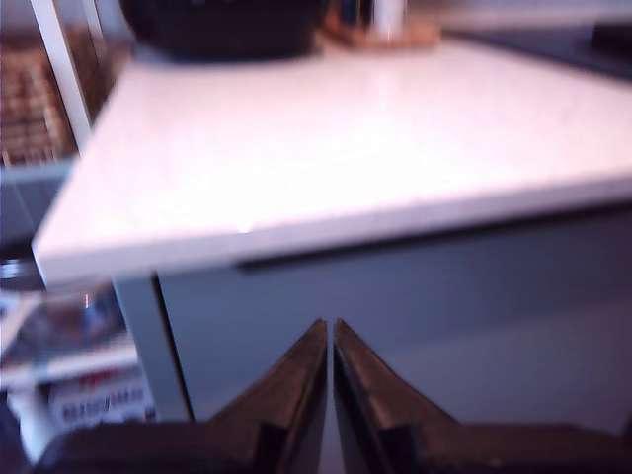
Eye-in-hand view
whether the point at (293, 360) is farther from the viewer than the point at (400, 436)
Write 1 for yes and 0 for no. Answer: 1
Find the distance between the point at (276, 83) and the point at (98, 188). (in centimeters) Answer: 26.2
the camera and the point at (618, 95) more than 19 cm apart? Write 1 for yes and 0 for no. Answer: 1
